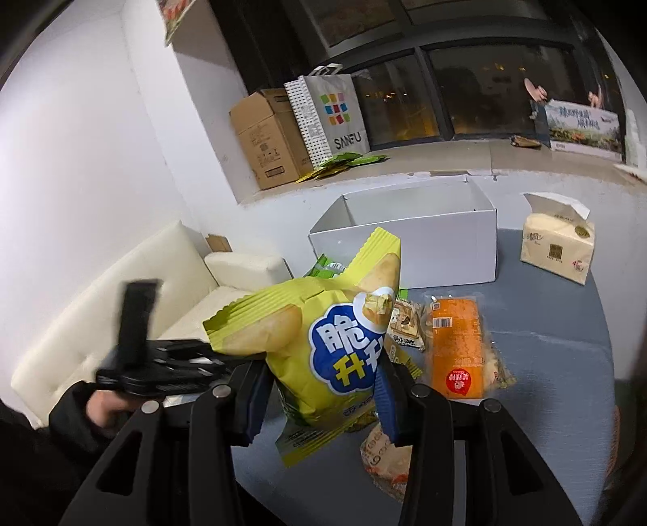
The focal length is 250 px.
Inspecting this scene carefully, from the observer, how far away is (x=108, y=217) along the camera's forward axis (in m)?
0.948

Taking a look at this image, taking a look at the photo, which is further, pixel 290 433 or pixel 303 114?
pixel 303 114

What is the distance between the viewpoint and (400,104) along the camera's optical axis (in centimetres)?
82.8

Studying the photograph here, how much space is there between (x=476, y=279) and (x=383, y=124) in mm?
929

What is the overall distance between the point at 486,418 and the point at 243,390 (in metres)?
0.079

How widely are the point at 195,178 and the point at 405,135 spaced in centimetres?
100.6

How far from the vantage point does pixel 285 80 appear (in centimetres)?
99.1

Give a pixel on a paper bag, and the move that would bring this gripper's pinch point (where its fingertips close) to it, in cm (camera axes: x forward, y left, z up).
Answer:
(332,117), offset (70.3, -5.2, 67.5)

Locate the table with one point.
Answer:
[546, 324]

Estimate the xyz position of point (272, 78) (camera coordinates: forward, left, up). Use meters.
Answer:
(0.963, 0.238, 1.042)

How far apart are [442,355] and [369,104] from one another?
1.107 m

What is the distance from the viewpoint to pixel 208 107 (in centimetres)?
76.6

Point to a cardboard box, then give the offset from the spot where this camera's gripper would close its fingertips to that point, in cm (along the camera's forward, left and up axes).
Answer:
(269, 142), offset (70.5, 18.9, 56.1)

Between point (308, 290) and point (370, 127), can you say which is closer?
point (308, 290)

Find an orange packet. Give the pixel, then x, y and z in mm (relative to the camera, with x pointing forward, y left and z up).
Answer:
[457,352], at (217, -141, -74)

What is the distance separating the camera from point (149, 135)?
3.288 feet

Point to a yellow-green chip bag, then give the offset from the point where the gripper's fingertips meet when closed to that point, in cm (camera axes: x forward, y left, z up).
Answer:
(324, 348), offset (-3.8, -0.1, 1.1)

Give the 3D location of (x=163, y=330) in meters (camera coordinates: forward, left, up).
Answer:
(1.101, 0.809, -0.263)

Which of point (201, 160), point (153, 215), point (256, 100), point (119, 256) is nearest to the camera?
point (256, 100)

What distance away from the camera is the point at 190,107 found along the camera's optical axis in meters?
0.739

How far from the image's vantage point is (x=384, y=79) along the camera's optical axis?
78.3 centimetres

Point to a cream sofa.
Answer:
[101,316]

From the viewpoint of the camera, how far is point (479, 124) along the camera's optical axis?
0.677 m
